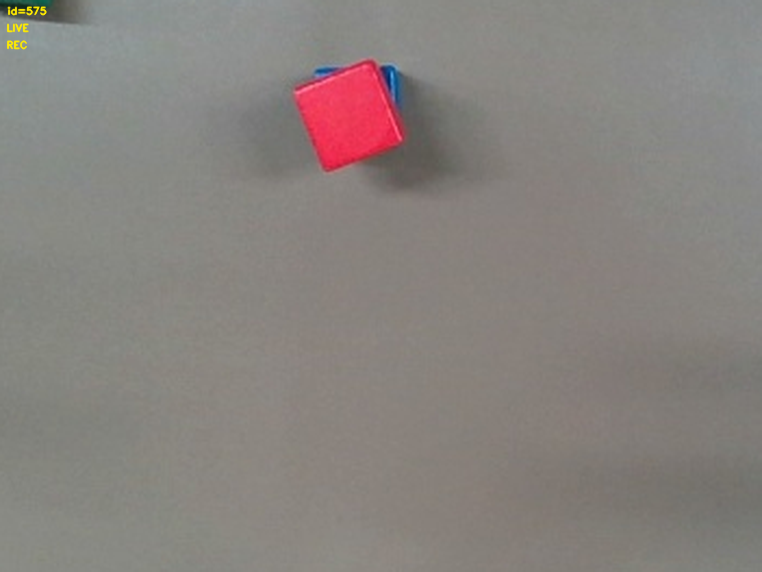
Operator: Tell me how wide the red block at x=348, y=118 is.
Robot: approximately 2.0 in
